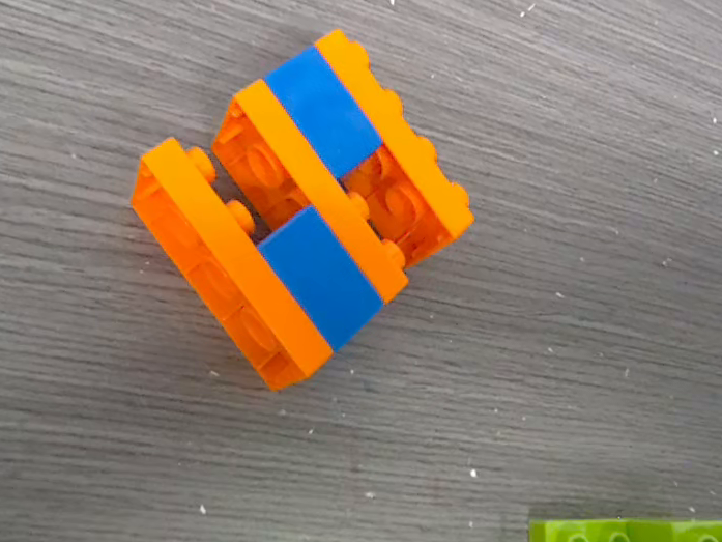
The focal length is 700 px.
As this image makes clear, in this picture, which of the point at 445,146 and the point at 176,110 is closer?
the point at 176,110

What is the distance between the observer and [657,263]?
27.0 cm

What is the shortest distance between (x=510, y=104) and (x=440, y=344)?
3.62 inches

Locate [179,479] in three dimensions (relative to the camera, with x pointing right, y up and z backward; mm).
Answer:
(-48, -52, -179)

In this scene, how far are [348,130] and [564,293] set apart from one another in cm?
10.4

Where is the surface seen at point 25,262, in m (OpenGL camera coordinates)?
(-0.087, 0.002, -0.177)

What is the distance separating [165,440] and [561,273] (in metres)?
0.147

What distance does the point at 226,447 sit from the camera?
186 millimetres

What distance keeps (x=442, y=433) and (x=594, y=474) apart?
59mm

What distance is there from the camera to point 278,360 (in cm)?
19.1

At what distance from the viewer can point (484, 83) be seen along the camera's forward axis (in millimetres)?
257

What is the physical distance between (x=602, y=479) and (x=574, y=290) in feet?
0.202

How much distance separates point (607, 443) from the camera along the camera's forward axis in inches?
9.44

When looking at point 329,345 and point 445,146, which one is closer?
point 329,345

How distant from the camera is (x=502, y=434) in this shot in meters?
0.223

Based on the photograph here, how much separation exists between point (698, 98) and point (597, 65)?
54 millimetres

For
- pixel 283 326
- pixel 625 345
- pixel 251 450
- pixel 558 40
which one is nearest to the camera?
pixel 283 326

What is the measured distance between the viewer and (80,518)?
0.547 ft

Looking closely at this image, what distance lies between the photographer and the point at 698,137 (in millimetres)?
298

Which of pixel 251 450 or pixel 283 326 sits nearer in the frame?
pixel 283 326

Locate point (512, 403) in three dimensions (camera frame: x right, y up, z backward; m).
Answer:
(0.050, -0.041, -0.228)

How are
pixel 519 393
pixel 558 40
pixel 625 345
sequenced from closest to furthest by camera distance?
pixel 519 393 → pixel 625 345 → pixel 558 40

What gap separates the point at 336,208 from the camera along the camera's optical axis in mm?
183
